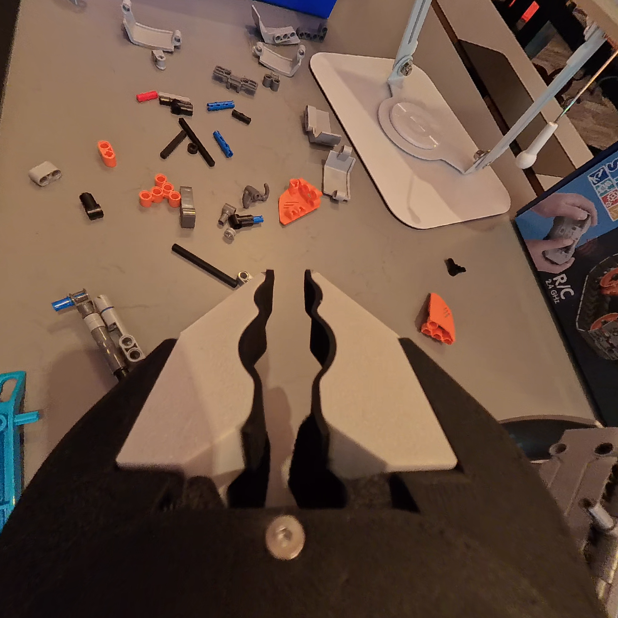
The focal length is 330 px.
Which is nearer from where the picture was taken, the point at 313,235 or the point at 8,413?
the point at 8,413

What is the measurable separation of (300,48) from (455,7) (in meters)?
0.42

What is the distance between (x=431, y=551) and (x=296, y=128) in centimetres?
31.9

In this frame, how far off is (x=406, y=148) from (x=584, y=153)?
341 mm

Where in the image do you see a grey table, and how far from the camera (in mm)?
(365, 265), 264 mm

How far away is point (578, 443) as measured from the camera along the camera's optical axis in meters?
0.14

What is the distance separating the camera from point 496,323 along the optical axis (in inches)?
11.47

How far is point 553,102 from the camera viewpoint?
533 mm

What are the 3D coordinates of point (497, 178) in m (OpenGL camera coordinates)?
(0.203, 0.143, -0.378)

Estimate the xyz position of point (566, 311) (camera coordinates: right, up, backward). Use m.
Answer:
(0.224, -0.002, -0.311)

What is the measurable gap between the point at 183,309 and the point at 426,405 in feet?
0.52

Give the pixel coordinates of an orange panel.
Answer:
(298, 200)

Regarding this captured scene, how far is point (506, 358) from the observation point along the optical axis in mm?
279

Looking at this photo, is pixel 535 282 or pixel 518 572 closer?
pixel 518 572

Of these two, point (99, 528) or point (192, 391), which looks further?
point (192, 391)

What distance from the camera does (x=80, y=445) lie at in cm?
6.3

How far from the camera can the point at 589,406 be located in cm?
29.2

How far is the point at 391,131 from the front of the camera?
1.100 ft

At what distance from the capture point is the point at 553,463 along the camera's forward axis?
13.8 centimetres

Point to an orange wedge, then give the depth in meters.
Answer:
[438, 319], 0.250 meters

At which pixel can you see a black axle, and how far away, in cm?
(204, 265), 20.8 cm
